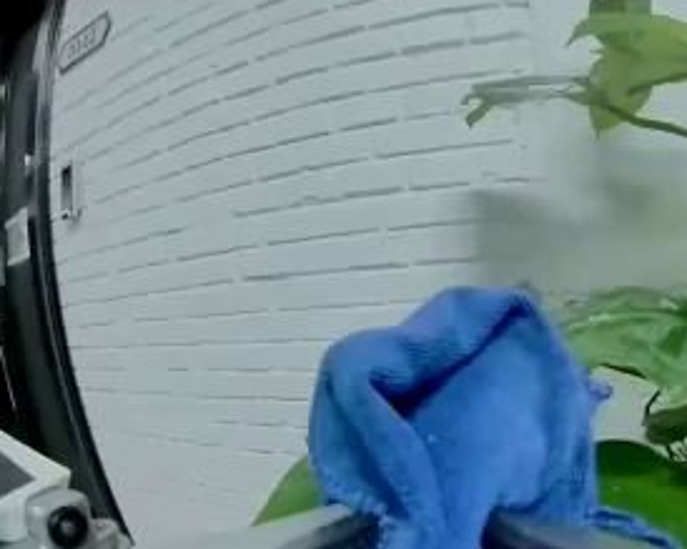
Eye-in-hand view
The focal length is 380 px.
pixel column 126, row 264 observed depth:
0.956 m
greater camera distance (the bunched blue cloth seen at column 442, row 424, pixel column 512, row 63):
pixel column 512, row 63
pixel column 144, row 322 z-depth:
0.944 m
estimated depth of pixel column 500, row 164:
0.582 m
